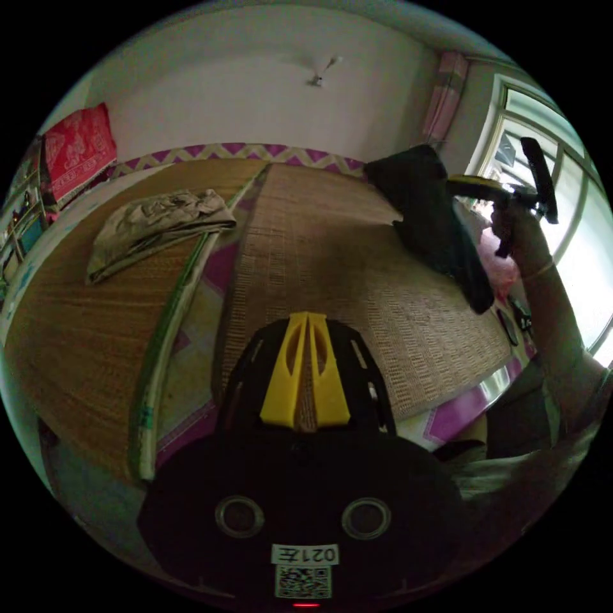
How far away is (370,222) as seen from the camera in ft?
2.42

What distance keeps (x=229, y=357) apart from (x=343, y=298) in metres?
0.25

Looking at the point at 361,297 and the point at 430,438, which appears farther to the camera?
the point at 361,297

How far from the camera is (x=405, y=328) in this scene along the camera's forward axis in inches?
14.54

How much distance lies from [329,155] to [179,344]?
1.98 metres

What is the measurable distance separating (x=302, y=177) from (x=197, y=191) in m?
0.72

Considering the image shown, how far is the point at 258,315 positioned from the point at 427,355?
0.35 meters

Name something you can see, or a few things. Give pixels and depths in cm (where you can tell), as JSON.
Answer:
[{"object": "window", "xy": [548, 172]}, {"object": "wooden platform", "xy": [70, 319]}, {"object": "jeans", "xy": [434, 223]}, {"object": "folded beige garment", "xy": [160, 220], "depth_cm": 34.4}]

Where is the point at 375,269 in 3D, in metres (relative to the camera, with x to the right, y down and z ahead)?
(0.188, -0.119, 0.488)

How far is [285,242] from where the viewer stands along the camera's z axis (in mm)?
470

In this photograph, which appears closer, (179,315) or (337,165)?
(179,315)

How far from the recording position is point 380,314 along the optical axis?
14.92 inches

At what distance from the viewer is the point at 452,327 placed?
41.6 centimetres

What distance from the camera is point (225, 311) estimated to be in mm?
305

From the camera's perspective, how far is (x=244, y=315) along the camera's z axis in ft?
1.00

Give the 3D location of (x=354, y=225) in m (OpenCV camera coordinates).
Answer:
(0.178, -0.344, 0.664)

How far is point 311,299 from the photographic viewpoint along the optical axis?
0.36 meters

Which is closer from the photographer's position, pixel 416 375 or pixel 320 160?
pixel 416 375
